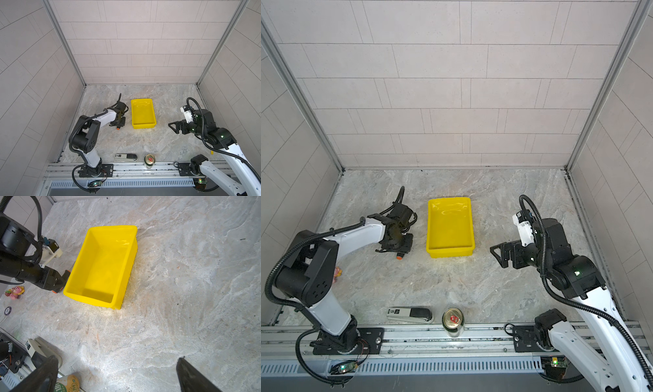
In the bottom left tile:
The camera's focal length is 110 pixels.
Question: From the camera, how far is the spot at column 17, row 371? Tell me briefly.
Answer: 34.6 cm or so.

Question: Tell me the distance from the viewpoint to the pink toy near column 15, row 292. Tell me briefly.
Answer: Depth: 46.5 cm.

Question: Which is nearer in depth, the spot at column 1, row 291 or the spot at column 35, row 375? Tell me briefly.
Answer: The spot at column 35, row 375 sits closer.

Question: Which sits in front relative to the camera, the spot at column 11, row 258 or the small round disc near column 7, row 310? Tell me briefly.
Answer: The spot at column 11, row 258.

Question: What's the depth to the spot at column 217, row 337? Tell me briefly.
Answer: Its depth is about 26.8 cm.

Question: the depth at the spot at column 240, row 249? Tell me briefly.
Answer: Somewhere near 32.3 cm.

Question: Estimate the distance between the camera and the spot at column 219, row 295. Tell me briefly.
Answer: The spot at column 219, row 295 sits about 29.7 cm away.

